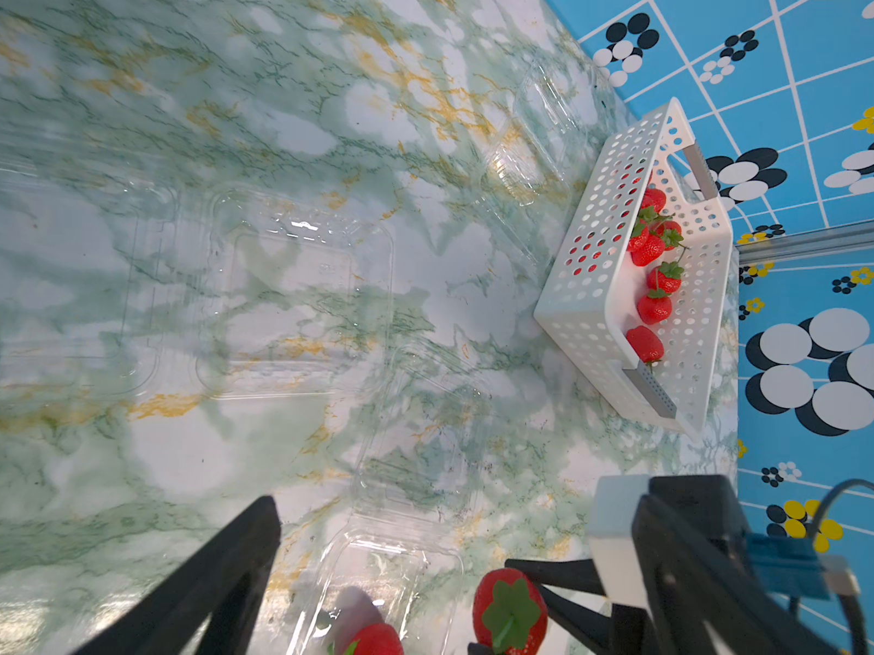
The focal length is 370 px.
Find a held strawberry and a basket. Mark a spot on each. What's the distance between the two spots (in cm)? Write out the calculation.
Held strawberry: at (509, 618), depth ≈ 18.2 cm
Basket: at (583, 296), depth ≈ 31.5 cm
Gap across the image ≈ 17.6 cm
Depth gap = 31.5 - 18.2 = 13.3 cm
Total distance = √(gap across the image² + depth gap²) = √(17.6² + 13.3²) = 22.1 cm
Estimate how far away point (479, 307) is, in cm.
31.8
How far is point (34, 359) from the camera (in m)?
0.16
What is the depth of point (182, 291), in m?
0.19
